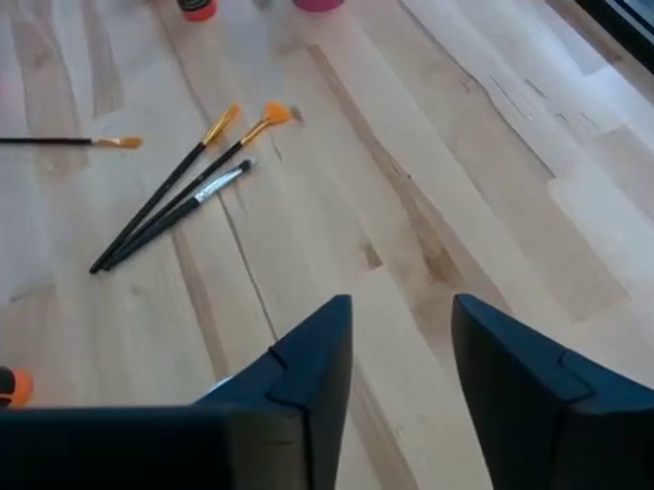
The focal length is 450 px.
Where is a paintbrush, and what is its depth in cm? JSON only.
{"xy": [188, 206], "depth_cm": 33.5}
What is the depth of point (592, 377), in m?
0.07
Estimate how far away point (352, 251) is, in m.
0.32
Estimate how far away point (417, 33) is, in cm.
39.9
